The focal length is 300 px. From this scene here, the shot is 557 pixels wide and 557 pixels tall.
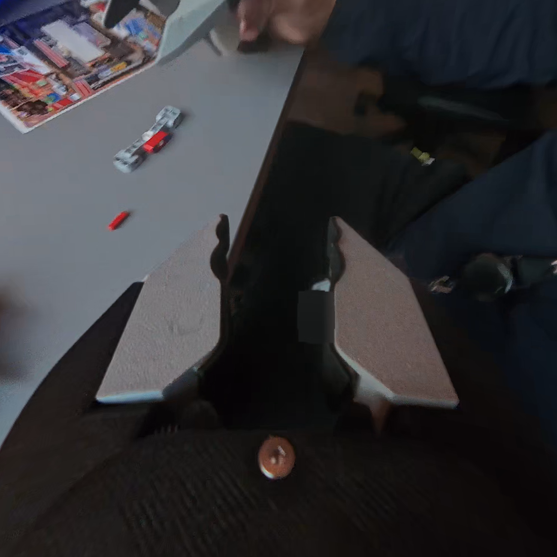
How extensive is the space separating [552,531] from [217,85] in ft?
1.105

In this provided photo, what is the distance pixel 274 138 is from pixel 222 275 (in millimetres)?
192

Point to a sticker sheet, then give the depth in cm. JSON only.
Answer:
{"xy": [52, 70], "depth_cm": 27.1}

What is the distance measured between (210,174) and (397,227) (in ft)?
0.670

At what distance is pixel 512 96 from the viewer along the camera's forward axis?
0.330 m

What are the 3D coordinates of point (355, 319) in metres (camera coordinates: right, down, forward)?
(0.020, 0.010, 0.082)

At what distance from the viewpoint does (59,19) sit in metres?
0.299

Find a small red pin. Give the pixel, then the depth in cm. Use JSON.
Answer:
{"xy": [118, 220], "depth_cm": 21.4}

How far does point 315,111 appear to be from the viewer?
1216 mm

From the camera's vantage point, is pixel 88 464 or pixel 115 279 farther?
pixel 115 279

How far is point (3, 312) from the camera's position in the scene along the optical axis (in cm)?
19.1

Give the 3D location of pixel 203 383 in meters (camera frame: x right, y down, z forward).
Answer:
(-0.017, 0.023, 0.072)

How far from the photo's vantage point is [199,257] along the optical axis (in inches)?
4.03

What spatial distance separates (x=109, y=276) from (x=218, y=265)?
0.137m

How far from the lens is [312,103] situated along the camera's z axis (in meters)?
1.232

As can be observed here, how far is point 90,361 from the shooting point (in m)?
0.072

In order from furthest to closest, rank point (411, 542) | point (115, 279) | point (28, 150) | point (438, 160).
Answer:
point (438, 160) → point (28, 150) → point (115, 279) → point (411, 542)

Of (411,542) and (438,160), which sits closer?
(411,542)

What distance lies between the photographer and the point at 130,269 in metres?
0.206
